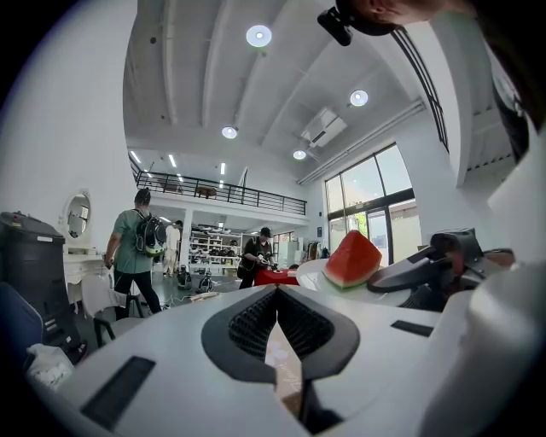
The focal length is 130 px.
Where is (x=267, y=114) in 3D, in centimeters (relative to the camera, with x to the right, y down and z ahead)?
(-30.9, -428.4, 432.7)

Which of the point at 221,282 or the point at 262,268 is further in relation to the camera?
the point at 221,282

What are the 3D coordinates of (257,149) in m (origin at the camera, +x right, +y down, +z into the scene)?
(-0.894, -3.582, 5.947)

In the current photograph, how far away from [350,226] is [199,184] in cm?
641.2

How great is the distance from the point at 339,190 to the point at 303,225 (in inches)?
93.41

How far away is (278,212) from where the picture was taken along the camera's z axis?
5.728m

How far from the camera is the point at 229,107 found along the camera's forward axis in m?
3.979

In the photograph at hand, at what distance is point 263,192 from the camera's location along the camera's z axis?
5747 millimetres

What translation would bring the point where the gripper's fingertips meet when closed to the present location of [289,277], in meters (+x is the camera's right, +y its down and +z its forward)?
(0.191, 0.723, 1.584)

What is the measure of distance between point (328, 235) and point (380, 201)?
2520mm

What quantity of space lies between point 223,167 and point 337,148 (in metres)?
5.468

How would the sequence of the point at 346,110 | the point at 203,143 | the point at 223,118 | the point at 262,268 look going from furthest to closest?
the point at 203,143
the point at 223,118
the point at 346,110
the point at 262,268

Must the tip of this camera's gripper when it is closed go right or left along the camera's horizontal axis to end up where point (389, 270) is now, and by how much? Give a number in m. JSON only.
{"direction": "right", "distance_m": 0.135}

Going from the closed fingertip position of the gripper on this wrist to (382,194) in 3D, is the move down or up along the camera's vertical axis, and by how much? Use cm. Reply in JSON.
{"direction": "up", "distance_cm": 96.5}

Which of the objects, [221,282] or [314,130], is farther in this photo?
[314,130]

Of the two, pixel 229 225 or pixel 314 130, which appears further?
pixel 229 225

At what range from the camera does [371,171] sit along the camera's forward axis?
3.948m

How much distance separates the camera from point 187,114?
3832 mm

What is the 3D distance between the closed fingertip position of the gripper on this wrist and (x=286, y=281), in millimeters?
1716

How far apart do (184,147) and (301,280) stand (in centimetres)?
706.6

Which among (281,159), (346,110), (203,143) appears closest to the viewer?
(346,110)

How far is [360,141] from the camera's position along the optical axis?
362.8cm

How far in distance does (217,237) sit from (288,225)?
3425 mm

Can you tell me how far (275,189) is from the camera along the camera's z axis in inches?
244.67

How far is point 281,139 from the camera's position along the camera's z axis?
5340 mm

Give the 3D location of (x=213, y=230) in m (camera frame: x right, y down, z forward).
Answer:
(-2.310, 0.322, 4.600)

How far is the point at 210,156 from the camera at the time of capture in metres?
5.243
